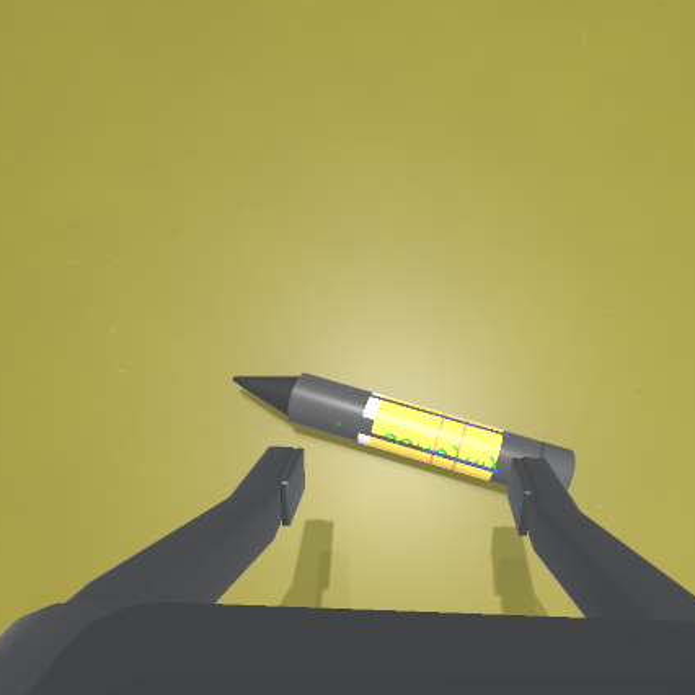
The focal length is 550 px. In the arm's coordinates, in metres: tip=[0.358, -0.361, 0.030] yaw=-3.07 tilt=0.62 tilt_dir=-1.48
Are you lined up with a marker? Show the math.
Marker: at (403, 426)
Spot straight below the gripper: (408, 496)
Offset right in the picture ≈ -0.002 m
Offset up in the picture ≈ 0.021 m
Picture right, in the arm's axes = (cos(yaw), sin(yaw)) = (cos(-3.07), sin(-3.07)) = (-0.997, -0.072)
Picture up, in the arm's axes = (-sin(yaw), cos(yaw)) = (0.072, -0.997)
Move = offset right × picture right + offset up × picture up = -0.002 × (-0.997, -0.072) + 0.021 × (0.072, -0.997) = (0.004, -0.021) m
Target = tip + move = (0.358, -0.361) + (0.004, -0.021) = (0.362, -0.382) m
Distance to move = √(0.004² + (-0.021)²) = 0.021 m
Lined up (within 0.02 m)? 0.021 ≥ 0.02, so no
